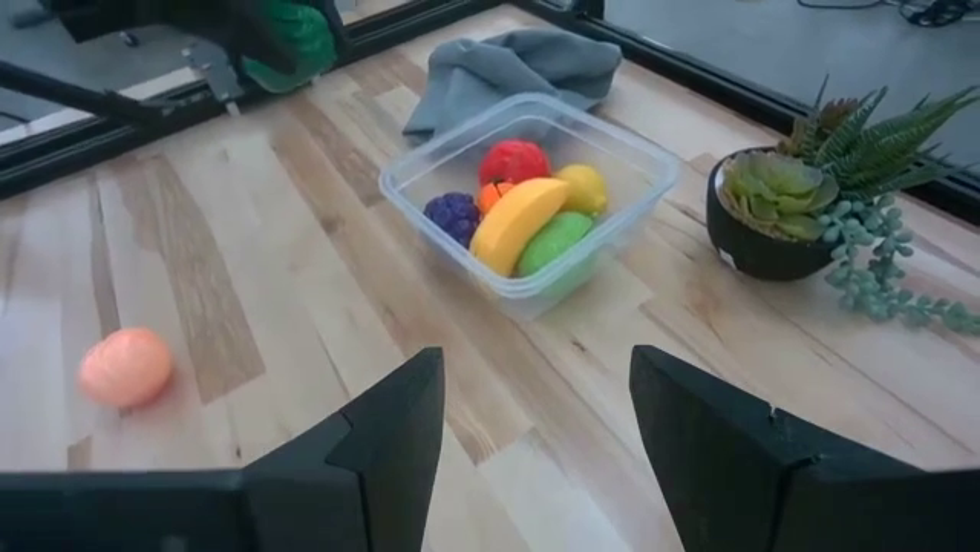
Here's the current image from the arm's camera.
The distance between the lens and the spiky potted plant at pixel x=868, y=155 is 29.3 centimeters.
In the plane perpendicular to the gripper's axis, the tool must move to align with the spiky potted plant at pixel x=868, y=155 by 21.4 centimeters right and 2.1 centimeters up.
